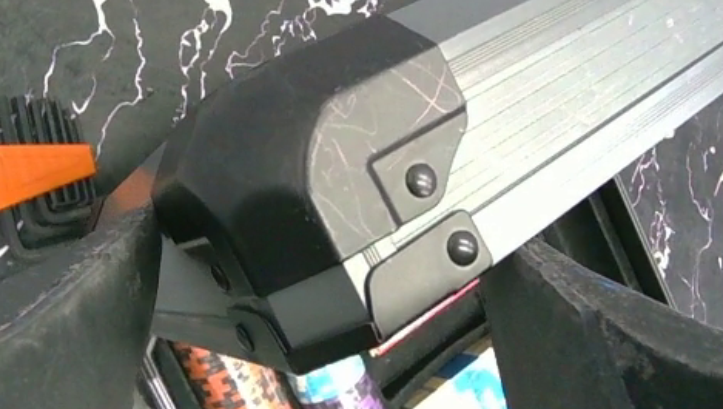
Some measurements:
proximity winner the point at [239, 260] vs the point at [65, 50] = The point at [239, 260].
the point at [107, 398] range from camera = 4.4in.
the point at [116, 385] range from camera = 4.6in.
